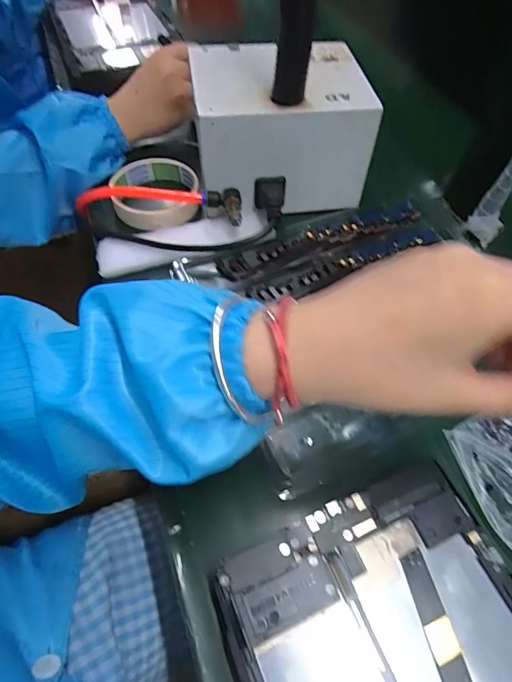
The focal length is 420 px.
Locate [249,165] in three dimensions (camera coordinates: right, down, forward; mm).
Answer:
(-6, -159, 380)

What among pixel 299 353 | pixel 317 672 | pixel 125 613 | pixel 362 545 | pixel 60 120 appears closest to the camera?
pixel 299 353

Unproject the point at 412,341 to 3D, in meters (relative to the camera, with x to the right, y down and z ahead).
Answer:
(0.058, 0.000, 0.152)

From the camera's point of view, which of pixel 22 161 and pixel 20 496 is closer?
pixel 20 496

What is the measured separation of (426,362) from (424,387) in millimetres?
14

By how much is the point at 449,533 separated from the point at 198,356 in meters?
0.18

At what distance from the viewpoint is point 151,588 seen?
40.7cm

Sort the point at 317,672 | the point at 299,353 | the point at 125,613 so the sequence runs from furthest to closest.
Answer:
the point at 125,613, the point at 317,672, the point at 299,353

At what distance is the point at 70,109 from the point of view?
1.442ft

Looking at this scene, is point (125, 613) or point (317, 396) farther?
point (125, 613)

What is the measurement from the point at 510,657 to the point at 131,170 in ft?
1.57

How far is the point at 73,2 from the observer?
0.65m

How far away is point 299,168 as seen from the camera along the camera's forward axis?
38.7 cm

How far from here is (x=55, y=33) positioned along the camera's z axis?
0.59 m

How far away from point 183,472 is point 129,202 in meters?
0.30

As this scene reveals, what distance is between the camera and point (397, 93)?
1.07 m

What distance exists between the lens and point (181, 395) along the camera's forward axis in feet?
0.58

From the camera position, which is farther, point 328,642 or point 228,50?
point 228,50

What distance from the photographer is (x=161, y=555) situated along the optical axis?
423 mm

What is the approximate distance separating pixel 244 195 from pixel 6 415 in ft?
0.93

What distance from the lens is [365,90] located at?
0.35 metres

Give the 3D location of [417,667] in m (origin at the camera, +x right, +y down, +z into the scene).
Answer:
(0.080, 0.161, 0.202)

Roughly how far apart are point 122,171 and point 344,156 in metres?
0.23
